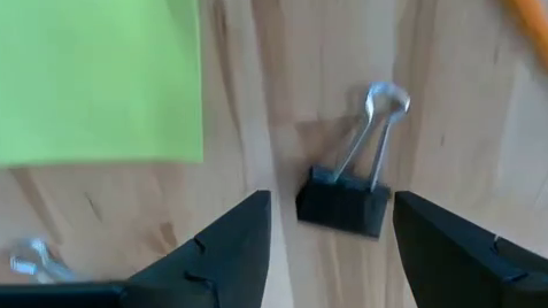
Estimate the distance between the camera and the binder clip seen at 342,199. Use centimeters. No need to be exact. approx. 14 centimetres
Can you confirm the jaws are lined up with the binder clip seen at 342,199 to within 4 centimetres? yes
